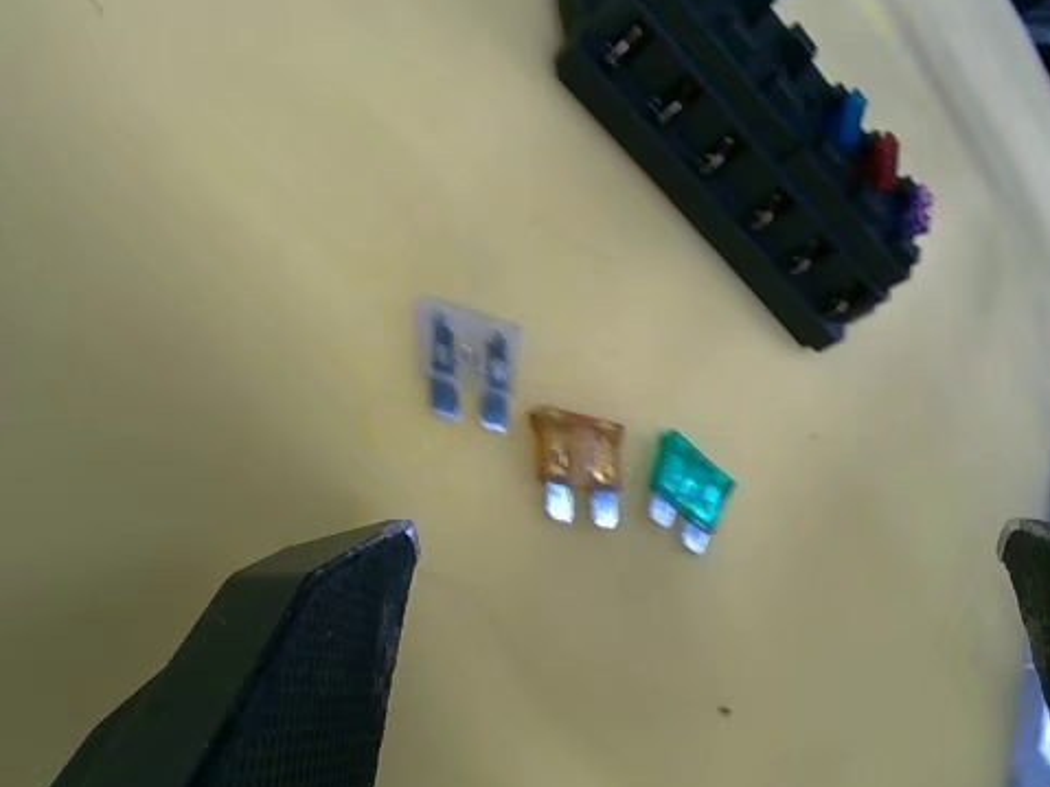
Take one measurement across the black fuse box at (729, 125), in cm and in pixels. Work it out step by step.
Real size ≈ 4.7 cm
Endpoints: (662, 187), (815, 49)
Apparent size = √((815 − 662)² + (187 − 49)²) = 206 px
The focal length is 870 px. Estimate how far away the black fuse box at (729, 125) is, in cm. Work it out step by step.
Distance = focal length × real size / apparent size = 870 × 4.7 / 206 = 19.8 cm
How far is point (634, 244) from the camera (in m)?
0.188
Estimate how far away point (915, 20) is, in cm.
41.1
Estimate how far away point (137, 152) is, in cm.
11.3
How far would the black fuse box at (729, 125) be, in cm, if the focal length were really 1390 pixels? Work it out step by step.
Distance = focal length × real size / apparent size = 1390 × 4.7 / 206 = 31.7 cm
